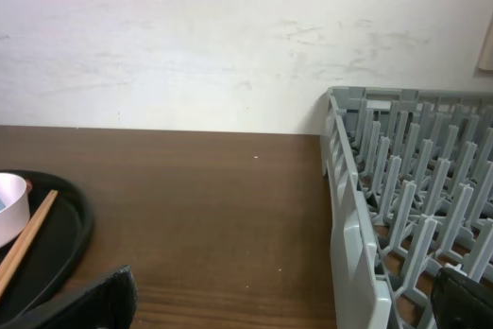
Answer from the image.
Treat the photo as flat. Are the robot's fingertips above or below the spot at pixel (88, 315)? above
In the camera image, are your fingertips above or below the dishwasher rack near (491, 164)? below
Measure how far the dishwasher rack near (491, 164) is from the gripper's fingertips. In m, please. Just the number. 0.328
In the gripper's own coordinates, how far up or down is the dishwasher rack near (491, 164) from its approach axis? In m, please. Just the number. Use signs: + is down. 0.060
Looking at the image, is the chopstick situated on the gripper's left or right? left
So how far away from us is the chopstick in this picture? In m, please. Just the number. 0.285
